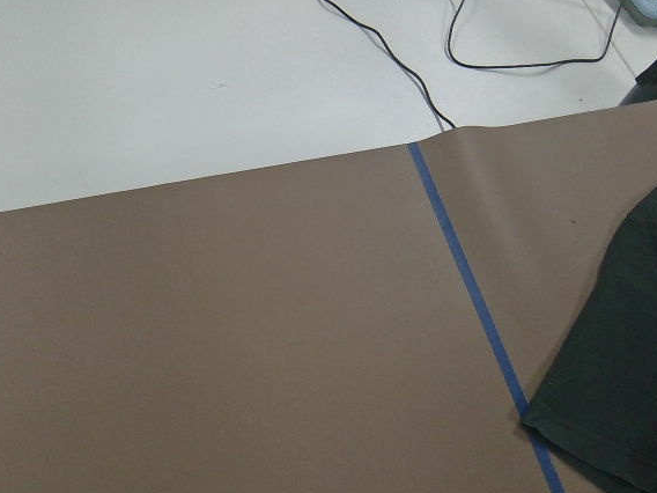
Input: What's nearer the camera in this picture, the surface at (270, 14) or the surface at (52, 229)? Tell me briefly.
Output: It looks like the surface at (52, 229) is nearer.
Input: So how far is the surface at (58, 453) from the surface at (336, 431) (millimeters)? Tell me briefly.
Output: My estimate is 193 mm.
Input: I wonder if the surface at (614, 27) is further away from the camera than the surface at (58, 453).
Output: yes
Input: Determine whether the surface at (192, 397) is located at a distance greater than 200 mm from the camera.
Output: yes
